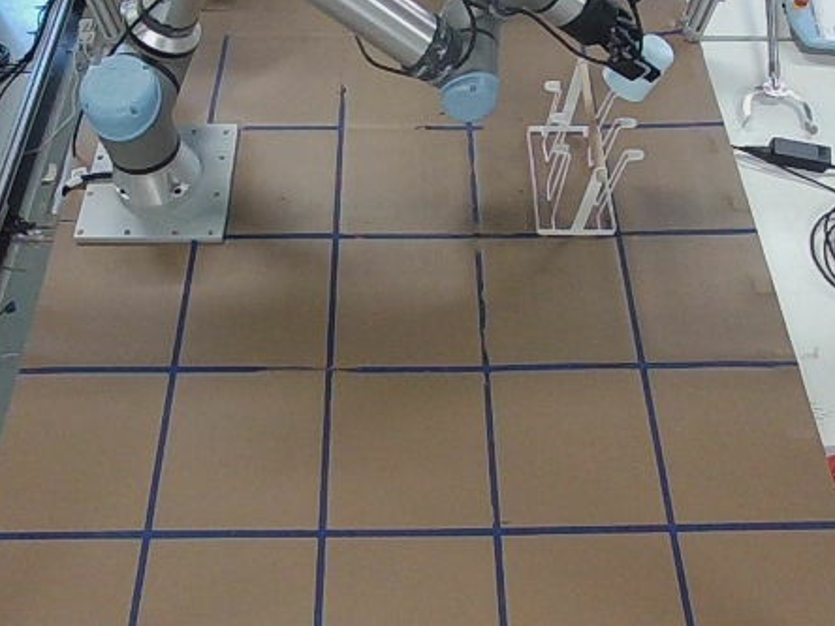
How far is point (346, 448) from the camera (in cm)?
100.1
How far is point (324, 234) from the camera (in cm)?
118.3
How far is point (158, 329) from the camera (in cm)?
109.5
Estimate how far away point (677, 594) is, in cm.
89.9
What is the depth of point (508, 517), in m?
0.951
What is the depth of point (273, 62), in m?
1.379
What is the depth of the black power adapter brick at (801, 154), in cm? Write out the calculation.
Opposite edges: (770, 149), (832, 158)
True size ≈ 11.7 cm
Size in the image = √((832 - 770)² + (158 - 149)²) = 63 px
Focal length ≈ 690 px
Distance from the camera = focal length · true size / size in the image = 690 · 11.7 / 63 = 128.1 cm
